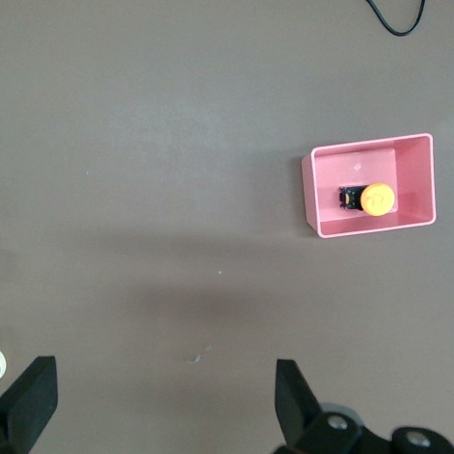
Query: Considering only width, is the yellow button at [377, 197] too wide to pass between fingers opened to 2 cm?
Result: yes
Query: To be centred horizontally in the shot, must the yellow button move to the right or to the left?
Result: left
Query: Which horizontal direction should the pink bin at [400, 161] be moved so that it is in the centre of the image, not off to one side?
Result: left
